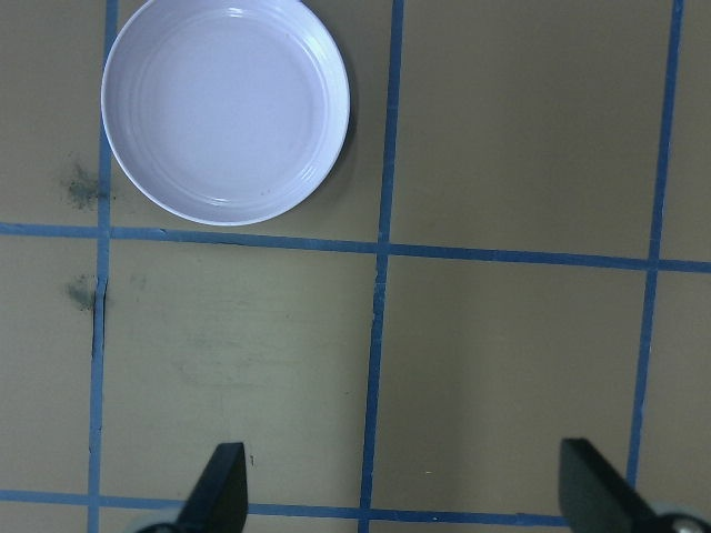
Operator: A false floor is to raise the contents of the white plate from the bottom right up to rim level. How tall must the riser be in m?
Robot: 0.021 m
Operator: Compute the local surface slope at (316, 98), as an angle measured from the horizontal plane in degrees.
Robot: 17 deg
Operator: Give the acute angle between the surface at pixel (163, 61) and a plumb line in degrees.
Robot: 77 deg
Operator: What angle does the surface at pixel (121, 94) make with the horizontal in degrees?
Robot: 38 deg
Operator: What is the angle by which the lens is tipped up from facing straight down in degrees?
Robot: 4 deg
